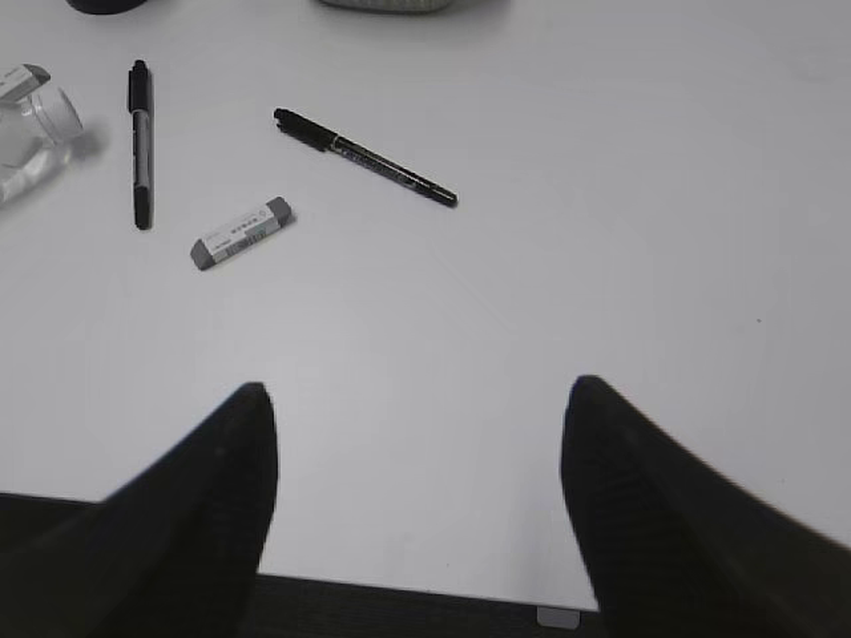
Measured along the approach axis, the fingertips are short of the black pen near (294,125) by 341 mm.
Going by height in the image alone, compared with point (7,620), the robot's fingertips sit higher.
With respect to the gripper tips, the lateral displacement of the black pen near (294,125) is 77 mm left.
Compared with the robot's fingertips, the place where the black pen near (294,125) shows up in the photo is higher.
